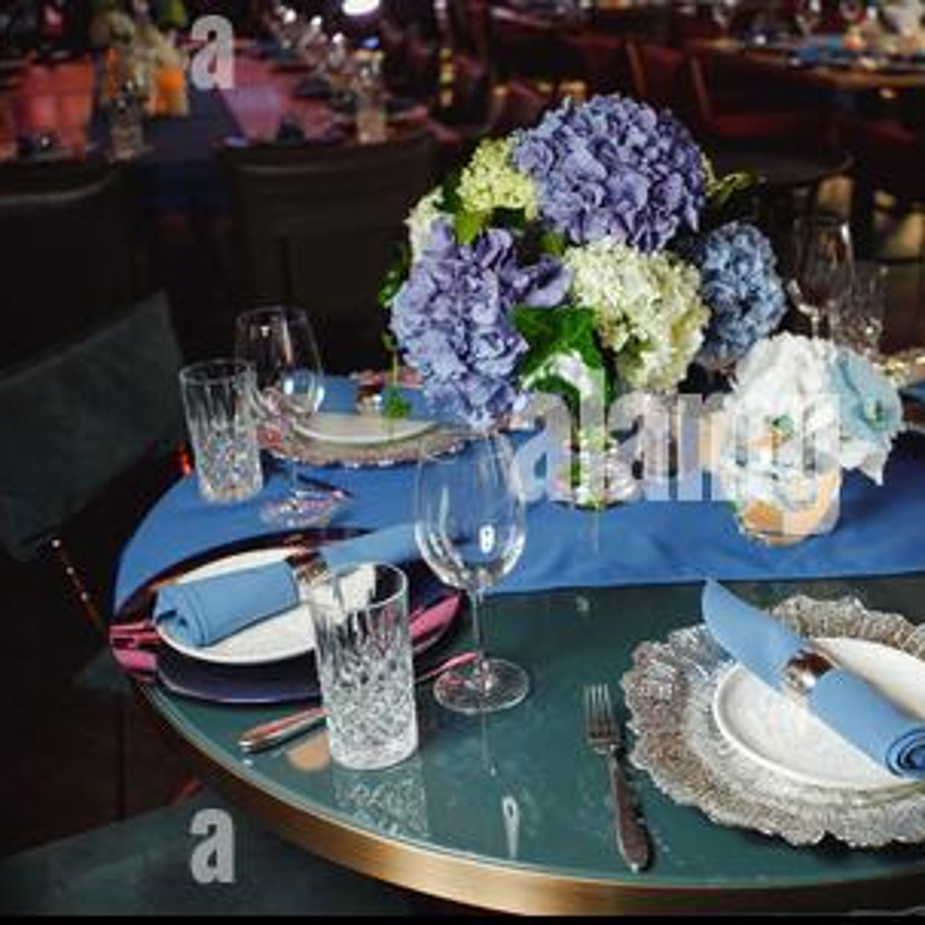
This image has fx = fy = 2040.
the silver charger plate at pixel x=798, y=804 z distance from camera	1.53 meters
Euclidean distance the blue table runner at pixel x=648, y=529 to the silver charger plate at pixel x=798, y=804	0.47 meters
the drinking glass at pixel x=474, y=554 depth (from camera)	1.67 meters
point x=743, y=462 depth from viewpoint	1.86 meters
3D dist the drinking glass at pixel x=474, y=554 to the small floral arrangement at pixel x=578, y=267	0.29 meters
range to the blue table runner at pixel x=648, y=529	1.95 meters
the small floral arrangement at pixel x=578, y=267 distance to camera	1.80 meters
